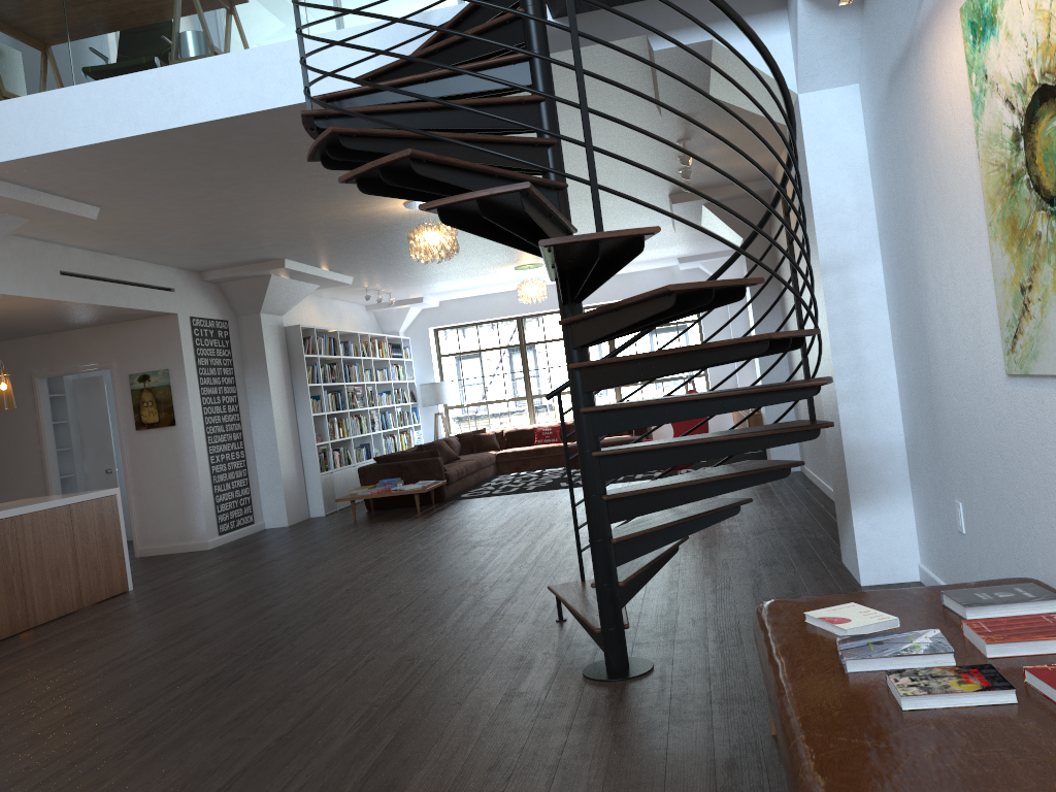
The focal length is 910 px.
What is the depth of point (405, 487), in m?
10.648
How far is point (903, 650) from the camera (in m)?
2.204
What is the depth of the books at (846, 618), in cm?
254.8
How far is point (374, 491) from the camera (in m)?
10.732
